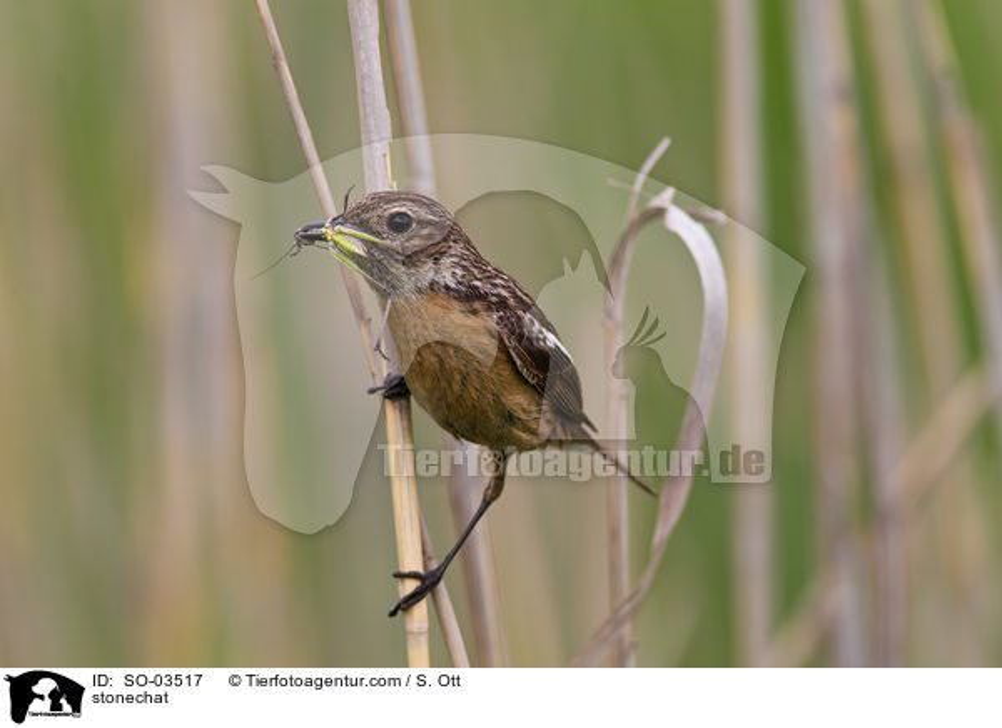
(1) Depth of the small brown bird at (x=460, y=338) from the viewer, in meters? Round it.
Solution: 0.35
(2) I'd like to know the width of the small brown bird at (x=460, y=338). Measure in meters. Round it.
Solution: 0.05
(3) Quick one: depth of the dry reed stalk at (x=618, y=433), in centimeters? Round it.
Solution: 38
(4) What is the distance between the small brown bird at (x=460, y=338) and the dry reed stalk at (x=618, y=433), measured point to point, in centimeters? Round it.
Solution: 6
